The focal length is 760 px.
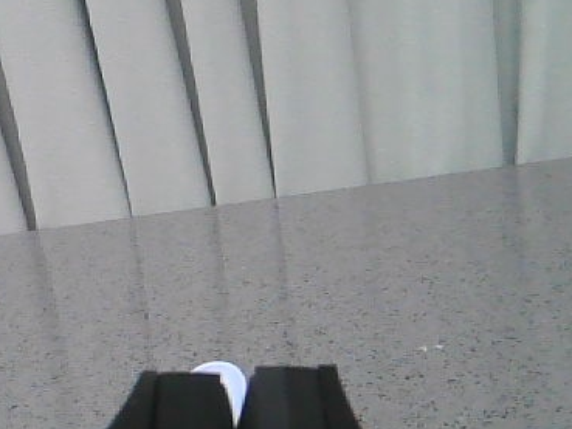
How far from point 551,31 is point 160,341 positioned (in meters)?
0.48

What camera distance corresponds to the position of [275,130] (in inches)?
28.99

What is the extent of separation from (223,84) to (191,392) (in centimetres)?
63.4

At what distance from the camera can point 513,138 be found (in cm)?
77.0

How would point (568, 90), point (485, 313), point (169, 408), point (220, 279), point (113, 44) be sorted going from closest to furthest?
point (169, 408)
point (485, 313)
point (220, 279)
point (113, 44)
point (568, 90)

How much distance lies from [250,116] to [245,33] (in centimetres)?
7.7

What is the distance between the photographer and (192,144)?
0.73 metres

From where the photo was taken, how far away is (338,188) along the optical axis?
2.500ft

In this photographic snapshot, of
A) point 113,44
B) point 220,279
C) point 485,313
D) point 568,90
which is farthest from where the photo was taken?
point 568,90

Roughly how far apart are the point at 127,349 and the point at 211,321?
0.06 metres

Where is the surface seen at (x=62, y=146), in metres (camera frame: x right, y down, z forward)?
(-0.213, -0.065, 0.722)

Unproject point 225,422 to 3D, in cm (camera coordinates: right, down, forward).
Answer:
(-0.8, 2.6, 9.7)

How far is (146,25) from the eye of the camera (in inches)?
27.33

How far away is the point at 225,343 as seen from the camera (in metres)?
0.46

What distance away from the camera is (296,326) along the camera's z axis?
47.7cm

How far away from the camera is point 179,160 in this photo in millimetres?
737

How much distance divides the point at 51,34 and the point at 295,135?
0.24m

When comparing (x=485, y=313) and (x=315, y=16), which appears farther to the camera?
(x=315, y=16)

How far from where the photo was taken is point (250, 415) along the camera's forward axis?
0.10 m

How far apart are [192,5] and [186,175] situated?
16.0 centimetres

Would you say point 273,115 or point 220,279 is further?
point 273,115

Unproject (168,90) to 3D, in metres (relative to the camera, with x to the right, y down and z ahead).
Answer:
(-0.110, -0.116, 0.715)

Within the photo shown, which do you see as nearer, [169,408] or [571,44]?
[169,408]
